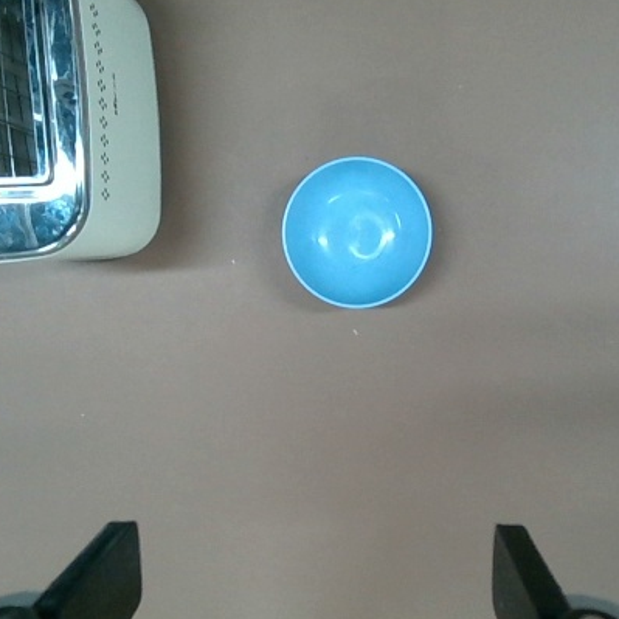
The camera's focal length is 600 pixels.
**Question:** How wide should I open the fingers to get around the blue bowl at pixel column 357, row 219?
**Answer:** Looks like 0.138 metres.

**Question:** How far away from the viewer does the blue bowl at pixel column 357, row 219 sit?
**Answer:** Depth: 0.574 metres.

